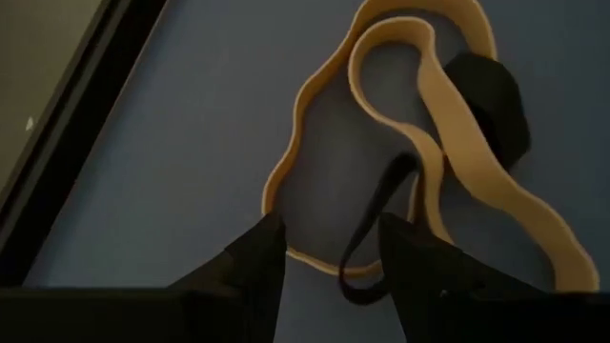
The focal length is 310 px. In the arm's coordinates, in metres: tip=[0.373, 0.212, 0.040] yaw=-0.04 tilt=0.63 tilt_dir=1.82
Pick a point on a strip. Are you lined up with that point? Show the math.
Strip: pixel (483, 177)
Spot straight below the gripper: (344, 233)
Gap right in the image ≈ 0.054 m
Gap up in the image ≈ 0.018 m
Image right, in the arm's axes = (cos(yaw), sin(yaw)) = (cos(-0.04), sin(-0.04)) = (0.999, -0.040)
Image up, in the arm's axes = (-sin(yaw), cos(yaw)) = (0.040, 0.999)
Move = gap right * image right + gap up * image up = 0.054 * (0.999, -0.040) + 0.018 * (0.040, 0.999) = (0.055, 0.016) m
New position = tip + move = (0.373, 0.212) + (0.055, 0.016) = (0.428, 0.228) m
Distance to move = sqrt(0.055^2 + 0.016^2) = 0.057 m
Lined up (within 0.02 m)? 0.057 >= 0.02, so no
